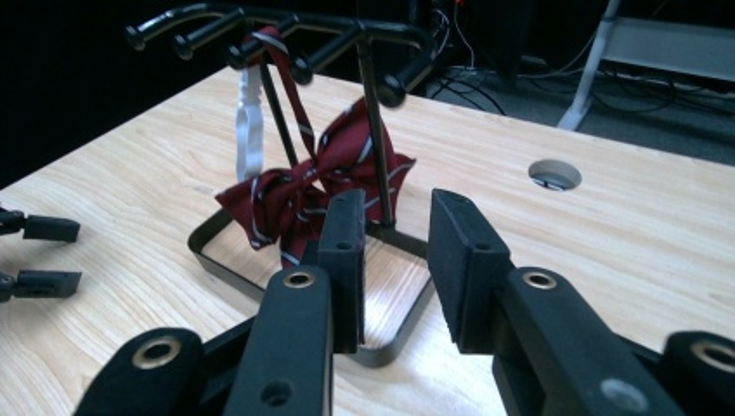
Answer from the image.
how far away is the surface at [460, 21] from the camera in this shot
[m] The surface at [460, 21] sits 1.840 m from the camera.
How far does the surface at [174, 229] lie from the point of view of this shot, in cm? Relative to the camera, the surface at [174, 229] sits at a depth of 37.4 cm.
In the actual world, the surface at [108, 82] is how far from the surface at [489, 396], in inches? The segment joining the surface at [108, 82] and the surface at [489, 396] has a length of 40.8 in.
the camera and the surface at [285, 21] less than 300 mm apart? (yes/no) Yes.
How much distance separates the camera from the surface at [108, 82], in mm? Measured from the camera, the surface at [108, 82] is 888 mm away.
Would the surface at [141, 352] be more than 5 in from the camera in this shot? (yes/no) No.
